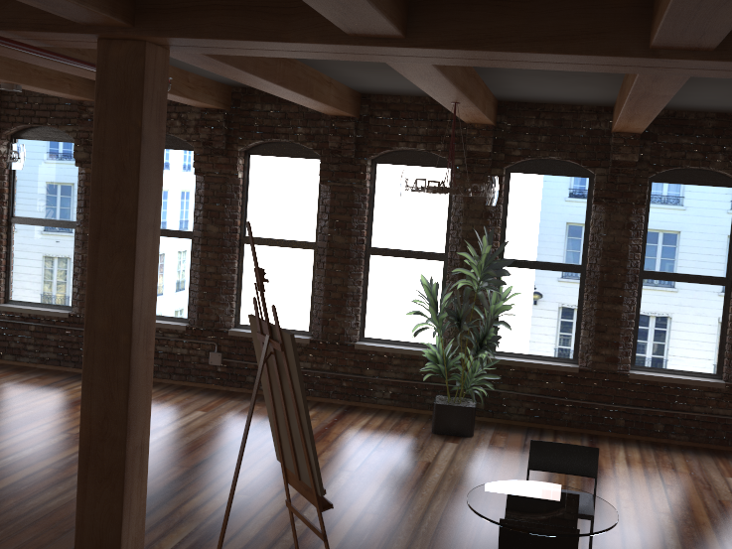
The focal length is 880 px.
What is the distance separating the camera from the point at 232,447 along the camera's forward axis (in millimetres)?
7915

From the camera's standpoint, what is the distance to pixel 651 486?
749 cm

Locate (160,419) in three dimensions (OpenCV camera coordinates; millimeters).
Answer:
(-1992, 1408, 8680)

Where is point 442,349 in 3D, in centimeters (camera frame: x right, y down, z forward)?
(78, 77, 891)

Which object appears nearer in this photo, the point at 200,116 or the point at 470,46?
the point at 470,46

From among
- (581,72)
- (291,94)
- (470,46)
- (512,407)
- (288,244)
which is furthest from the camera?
(288,244)

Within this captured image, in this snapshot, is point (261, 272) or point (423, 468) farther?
point (423, 468)

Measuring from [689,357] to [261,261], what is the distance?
15.6ft

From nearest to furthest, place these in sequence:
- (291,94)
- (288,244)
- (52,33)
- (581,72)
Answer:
(52,33)
(581,72)
(291,94)
(288,244)

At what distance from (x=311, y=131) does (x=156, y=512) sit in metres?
4.68

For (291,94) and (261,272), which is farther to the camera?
(291,94)

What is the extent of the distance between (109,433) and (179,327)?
5134mm

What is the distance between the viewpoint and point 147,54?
15.9ft

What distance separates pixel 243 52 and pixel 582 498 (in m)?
3.02

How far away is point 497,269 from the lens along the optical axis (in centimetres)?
939

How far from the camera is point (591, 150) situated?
29.1ft

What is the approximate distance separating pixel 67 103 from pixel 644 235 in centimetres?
660

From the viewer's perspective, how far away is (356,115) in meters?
9.27

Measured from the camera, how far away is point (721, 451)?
8.76 m

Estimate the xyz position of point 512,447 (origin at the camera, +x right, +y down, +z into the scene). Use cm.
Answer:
(142, 167, 845)

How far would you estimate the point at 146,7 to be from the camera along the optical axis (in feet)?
15.4

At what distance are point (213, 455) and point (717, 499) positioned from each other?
429 centimetres

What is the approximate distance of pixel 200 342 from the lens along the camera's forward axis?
10.1m
